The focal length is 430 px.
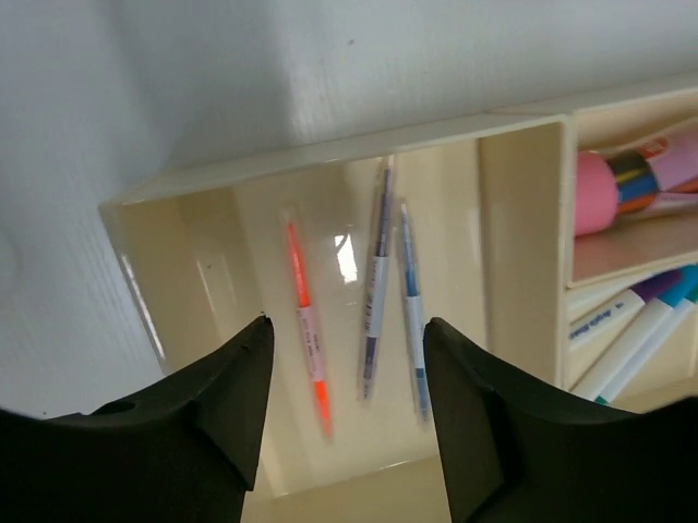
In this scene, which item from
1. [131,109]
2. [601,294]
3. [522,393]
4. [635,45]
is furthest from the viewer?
[601,294]

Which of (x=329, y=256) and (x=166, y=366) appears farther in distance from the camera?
(x=329, y=256)

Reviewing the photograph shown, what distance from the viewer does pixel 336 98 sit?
0.20 meters

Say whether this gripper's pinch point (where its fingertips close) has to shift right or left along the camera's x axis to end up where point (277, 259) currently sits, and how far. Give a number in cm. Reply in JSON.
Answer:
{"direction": "left", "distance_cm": 3.8}

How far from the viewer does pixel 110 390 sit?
235mm

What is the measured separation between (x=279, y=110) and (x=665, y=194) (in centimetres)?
19.1

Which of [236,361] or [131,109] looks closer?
[236,361]

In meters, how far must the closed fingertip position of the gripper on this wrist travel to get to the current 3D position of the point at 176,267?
0.09

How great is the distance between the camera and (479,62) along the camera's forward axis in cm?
21.2

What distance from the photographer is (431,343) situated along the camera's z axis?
13.6cm

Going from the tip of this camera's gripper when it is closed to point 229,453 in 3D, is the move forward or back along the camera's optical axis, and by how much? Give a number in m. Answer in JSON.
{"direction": "back", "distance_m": 0.054}

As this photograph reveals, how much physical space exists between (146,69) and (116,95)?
0.02 m

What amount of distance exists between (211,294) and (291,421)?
0.314ft

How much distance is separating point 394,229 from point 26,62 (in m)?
0.18

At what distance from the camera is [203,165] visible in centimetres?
20.5

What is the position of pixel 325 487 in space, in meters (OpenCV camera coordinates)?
(-0.021, 0.145, 0.281)

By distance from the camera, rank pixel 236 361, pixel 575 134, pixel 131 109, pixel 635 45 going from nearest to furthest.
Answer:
pixel 236 361, pixel 575 134, pixel 131 109, pixel 635 45

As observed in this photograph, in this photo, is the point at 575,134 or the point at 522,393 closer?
the point at 522,393

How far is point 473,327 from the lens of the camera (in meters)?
0.26

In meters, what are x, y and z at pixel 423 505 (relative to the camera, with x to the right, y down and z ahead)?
(0.041, 0.146, 0.260)

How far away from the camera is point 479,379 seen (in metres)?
0.09

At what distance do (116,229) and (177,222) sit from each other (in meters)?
0.06

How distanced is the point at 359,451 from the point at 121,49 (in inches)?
10.09

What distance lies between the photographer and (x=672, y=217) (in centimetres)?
22.1

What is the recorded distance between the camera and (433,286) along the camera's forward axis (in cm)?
24.5

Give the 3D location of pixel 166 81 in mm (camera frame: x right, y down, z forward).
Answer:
(-85, -83, 189)

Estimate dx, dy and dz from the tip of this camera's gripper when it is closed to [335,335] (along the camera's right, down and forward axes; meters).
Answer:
(-0.010, 0.017, 0.096)
